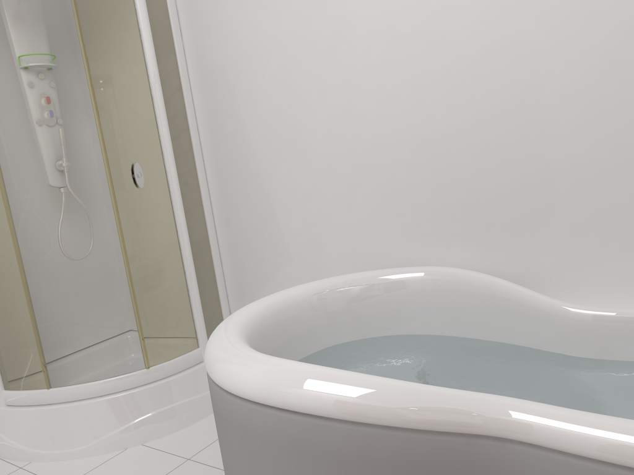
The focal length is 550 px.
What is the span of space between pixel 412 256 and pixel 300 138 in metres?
0.67

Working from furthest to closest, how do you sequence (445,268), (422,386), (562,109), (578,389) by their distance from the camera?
(445,268) > (562,109) > (578,389) > (422,386)

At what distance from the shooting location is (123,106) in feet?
7.39

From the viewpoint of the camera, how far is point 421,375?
156 cm

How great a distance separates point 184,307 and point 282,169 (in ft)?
2.49

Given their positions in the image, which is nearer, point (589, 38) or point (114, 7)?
point (589, 38)

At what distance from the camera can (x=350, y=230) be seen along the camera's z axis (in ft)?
7.29

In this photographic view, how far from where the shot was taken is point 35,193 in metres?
2.82

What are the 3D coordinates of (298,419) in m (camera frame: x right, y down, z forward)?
(-0.04, 0.38, 1.15)

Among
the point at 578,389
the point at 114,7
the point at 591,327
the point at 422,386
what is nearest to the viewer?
the point at 422,386

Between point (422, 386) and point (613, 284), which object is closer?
point (422, 386)

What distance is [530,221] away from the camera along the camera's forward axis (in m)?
1.80

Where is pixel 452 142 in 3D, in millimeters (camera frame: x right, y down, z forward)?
(469, -329, 1902)

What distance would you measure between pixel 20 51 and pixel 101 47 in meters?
0.69

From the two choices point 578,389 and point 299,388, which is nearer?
point 299,388

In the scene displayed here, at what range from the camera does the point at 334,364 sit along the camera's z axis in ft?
5.72

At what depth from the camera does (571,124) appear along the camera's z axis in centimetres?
168

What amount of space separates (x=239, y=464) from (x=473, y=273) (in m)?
0.96

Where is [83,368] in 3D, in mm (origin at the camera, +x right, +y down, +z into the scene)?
(-1251, 704, 2938)

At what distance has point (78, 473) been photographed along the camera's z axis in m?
2.17

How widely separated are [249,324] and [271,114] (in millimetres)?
1051

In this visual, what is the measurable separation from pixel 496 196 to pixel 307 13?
1.01 m

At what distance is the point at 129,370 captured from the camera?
9.66ft
